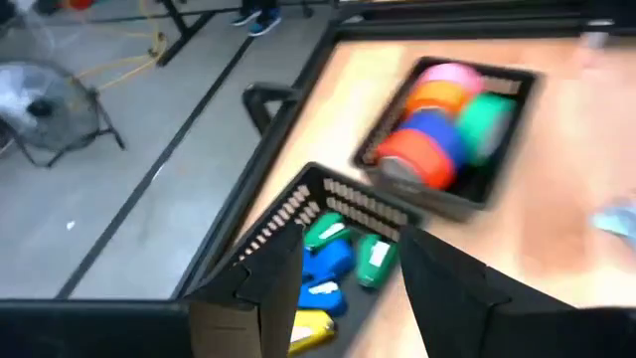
the orange tape roll at (442,94) lateral position vs fingertips = Right 9.5 cm.
EE-frame vertical error the green tape roll at (484,115) = Up 1.7 cm.
the green tape roll at (484,115) depth along approach from the jaw tips = 16.8 cm.
the green tape roll at (484,115) L/R of the gripper = Right.
end effector to the orange tape roll at (442,94) axial = 19.2 cm.
fingers-to-orange tape roll at (442,94) vertical offset, gripper frame = Up 3.2 cm.
